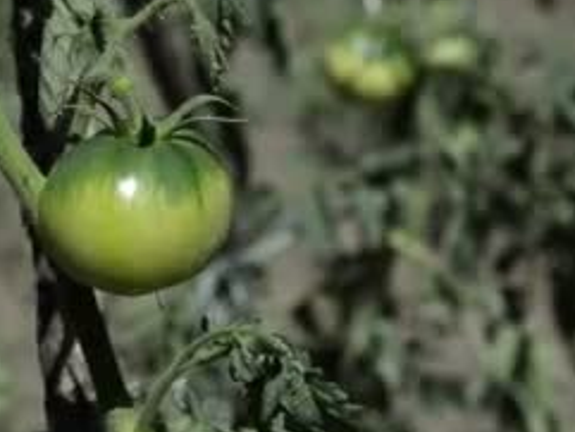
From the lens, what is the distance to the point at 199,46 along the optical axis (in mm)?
1388

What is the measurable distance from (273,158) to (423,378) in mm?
1985

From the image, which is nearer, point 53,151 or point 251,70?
point 53,151

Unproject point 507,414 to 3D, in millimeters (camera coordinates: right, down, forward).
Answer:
(335, 303, 3338)

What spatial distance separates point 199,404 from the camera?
1.63 m

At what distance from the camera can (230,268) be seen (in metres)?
3.19

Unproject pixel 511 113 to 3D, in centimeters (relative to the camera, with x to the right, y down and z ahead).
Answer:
(33, -15, 324)

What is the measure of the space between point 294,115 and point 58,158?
3834mm

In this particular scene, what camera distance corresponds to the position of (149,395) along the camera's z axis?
4.54 feet

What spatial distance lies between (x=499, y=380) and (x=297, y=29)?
107 inches

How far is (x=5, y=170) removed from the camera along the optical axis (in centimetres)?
140

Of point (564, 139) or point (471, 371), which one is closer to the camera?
point (564, 139)

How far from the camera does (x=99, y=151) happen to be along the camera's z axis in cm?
132

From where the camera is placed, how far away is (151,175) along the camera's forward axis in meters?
1.32

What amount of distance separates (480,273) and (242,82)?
6.97ft

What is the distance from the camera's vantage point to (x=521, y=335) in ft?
10.6

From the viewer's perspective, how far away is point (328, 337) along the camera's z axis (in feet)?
10.9

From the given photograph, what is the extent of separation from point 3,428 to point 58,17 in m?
2.63

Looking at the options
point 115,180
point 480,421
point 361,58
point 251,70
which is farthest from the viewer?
point 251,70

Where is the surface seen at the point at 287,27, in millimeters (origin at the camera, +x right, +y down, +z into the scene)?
(0, -267, 3084)

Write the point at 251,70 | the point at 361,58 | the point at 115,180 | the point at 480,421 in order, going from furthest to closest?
1. the point at 251,70
2. the point at 480,421
3. the point at 361,58
4. the point at 115,180

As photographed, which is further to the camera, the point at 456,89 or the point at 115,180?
the point at 456,89

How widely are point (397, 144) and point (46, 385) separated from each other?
1856 millimetres
